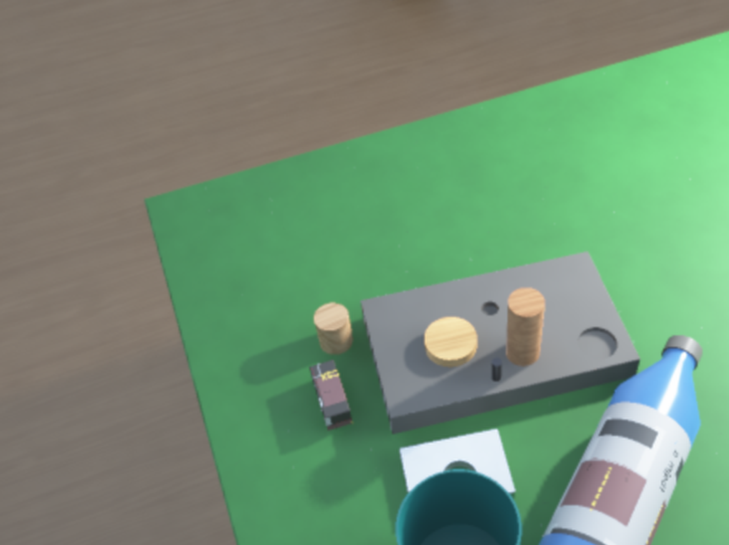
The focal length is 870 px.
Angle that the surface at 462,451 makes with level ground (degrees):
1
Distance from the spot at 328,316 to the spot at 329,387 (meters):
0.064
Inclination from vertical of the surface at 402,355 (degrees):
90
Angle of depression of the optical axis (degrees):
49
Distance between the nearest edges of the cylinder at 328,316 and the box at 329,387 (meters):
0.019
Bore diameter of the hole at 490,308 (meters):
0.015
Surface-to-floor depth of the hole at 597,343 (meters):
0.006
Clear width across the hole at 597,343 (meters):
0.033
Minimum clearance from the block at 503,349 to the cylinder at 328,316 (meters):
0.013
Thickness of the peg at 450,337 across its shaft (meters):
0.043
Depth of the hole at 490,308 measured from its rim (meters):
0.006
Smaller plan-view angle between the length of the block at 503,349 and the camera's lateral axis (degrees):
11
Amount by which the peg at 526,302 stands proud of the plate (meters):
0.067
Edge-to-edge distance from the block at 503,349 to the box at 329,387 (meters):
0.029
